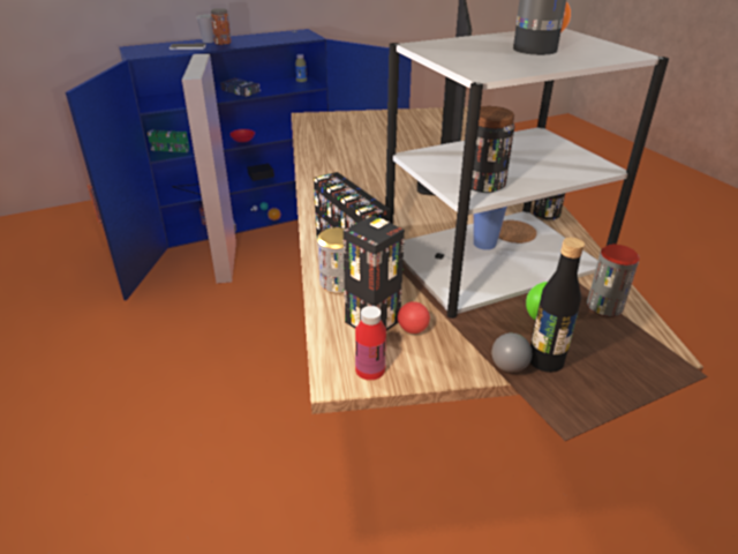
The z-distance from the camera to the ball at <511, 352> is 93.7 cm.
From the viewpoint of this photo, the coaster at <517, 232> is 132.7 cm away.
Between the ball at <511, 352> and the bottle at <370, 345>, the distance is 22.4 cm.
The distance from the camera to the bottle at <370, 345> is 91.8 cm.
